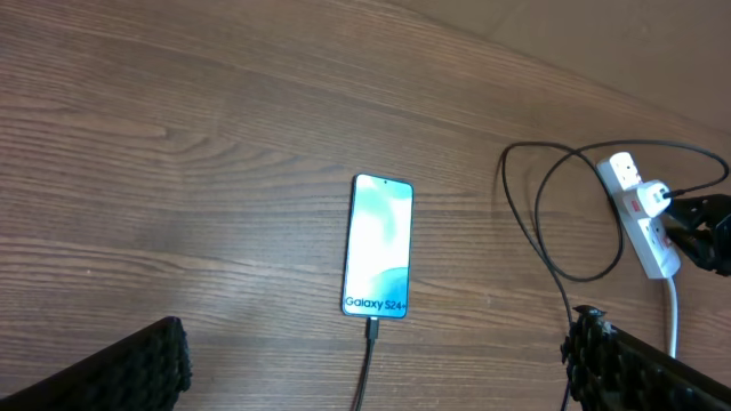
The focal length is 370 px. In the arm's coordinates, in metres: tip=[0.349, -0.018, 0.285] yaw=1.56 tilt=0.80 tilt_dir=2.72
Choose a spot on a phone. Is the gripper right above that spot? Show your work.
Phone: pixel (379, 235)
Spot straight below the gripper: (245, 313)
Gap right in the picture ≈ 0.138 m
Gap up in the picture ≈ 0.085 m
Picture right, in the arm's axes = (cos(yaw), sin(yaw)) = (cos(1.56), sin(1.56)) = (0.011, 1.000)
Picture up, in the arm's axes = (-sin(yaw), cos(yaw)) = (-1.000, 0.011)
Move = gap right · picture right + gap up · picture up = 0.138 · (0.011, 1.000) + 0.085 · (-1.000, 0.011) = (-0.083, 0.139) m
New position = tip + move = (0.349, -0.018) + (-0.083, 0.139) = (0.266, 0.121) m
Distance to move = √((-0.083)² + 0.139²) = 0.162 m
Lined up (within 0.02 m)? 0.162 ≥ 0.02, so no
